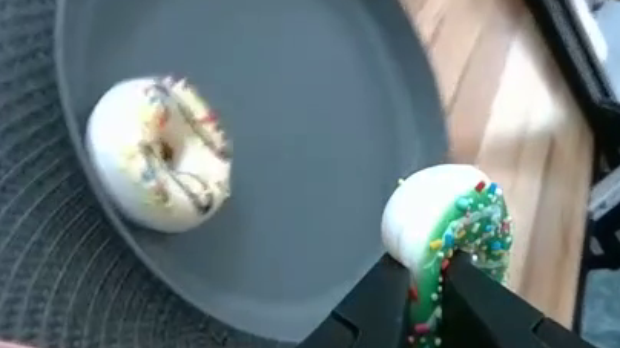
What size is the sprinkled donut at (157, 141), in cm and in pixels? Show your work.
Real size ~ 4.4 cm
Edges: (128, 80), (193, 228)
Size in the image = sqrt((193 - 128)**2 + (228 - 80)**2) = 162 px
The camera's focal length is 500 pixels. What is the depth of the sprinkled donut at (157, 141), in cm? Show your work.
Distance from the camera = focal length * real size / size in the image = 500 * 4.4 / 162 = 13.6 cm
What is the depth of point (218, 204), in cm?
15.1
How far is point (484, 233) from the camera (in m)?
0.112
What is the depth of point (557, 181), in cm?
46.4
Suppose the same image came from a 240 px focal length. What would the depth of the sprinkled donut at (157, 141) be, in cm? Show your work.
Distance from the camera = focal length * real size / size in the image = 240 * 4.4 / 162 = 6.5 cm
